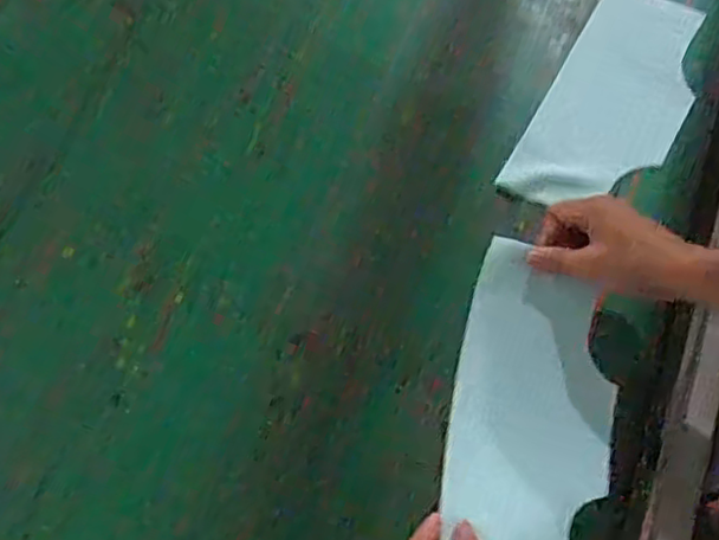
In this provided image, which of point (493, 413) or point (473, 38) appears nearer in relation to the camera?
point (493, 413)

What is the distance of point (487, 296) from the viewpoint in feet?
2.038

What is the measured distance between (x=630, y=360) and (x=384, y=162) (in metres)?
0.400

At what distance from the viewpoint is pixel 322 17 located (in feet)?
2.832

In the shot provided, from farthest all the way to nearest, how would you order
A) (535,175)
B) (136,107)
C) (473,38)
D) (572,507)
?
1. (136,107)
2. (473,38)
3. (535,175)
4. (572,507)

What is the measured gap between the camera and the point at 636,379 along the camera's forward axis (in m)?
0.618

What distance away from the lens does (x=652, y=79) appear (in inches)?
30.73

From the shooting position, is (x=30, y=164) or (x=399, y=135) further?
(x=30, y=164)

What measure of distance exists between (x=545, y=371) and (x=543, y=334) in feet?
0.098

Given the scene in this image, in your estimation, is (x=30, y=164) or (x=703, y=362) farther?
(x=30, y=164)

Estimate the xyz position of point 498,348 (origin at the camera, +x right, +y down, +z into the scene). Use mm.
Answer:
(111, 63, 616)

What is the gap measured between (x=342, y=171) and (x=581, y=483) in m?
0.463

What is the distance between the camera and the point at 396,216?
3.026 feet

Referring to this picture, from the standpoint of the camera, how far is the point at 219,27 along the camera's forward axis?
3.024 feet

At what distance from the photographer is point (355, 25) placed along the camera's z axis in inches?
33.64

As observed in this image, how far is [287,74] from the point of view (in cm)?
89.2

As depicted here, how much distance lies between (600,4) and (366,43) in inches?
10.19

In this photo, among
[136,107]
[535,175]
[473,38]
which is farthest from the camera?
[136,107]

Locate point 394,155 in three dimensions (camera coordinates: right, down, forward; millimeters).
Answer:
(42, -132, 902)

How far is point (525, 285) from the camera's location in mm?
625

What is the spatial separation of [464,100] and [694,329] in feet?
1.325

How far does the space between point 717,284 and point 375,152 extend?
1.477ft

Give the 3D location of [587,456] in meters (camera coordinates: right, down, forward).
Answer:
(0.185, 0.152, 0.615)
